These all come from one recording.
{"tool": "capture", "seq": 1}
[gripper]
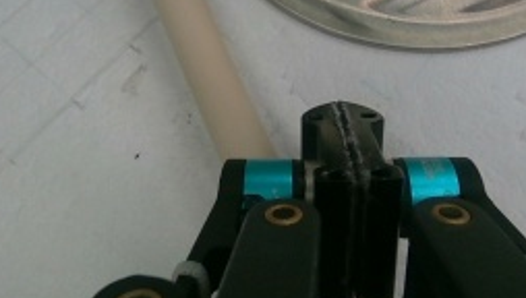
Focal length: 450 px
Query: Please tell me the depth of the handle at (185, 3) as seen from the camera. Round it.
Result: 14 centimeters
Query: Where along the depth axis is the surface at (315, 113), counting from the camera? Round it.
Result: 10 centimeters
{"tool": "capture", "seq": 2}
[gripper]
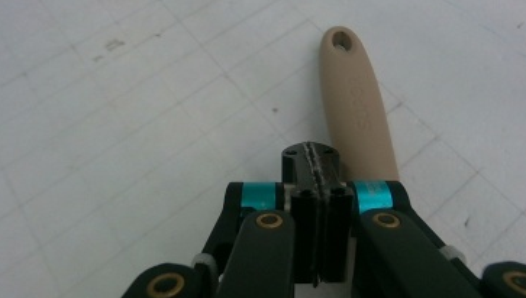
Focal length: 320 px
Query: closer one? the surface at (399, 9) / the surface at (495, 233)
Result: The surface at (495, 233)
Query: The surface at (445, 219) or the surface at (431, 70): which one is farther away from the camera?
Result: The surface at (431, 70)
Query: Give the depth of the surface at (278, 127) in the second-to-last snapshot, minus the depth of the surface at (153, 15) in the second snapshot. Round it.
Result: -2 centimeters
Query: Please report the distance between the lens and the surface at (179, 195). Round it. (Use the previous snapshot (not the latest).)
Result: 13 centimeters
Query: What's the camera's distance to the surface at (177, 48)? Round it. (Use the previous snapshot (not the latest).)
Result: 14 centimeters
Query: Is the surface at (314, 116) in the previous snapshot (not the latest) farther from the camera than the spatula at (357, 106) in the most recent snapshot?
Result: Nope
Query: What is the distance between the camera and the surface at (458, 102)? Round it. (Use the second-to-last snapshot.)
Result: 12 centimeters
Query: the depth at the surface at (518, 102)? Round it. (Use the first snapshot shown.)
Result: 12 centimeters
